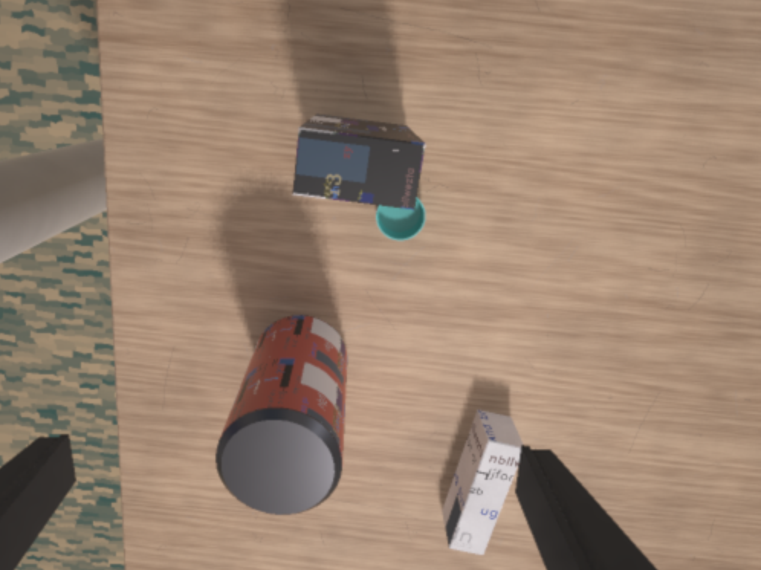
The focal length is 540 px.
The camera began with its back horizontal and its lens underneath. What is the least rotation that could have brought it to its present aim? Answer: 21°.
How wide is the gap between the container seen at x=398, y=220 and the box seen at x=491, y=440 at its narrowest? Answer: 0.146 m.
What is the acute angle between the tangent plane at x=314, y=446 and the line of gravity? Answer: 89°.
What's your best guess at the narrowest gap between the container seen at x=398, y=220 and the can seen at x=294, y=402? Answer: 0.077 m.
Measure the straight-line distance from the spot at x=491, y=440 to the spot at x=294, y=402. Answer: 0.162 m.
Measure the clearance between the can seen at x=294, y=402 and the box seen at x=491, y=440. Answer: 0.103 m.
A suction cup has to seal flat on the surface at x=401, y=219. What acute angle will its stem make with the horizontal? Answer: 90°.
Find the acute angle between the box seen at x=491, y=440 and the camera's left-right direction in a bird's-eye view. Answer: 76°.
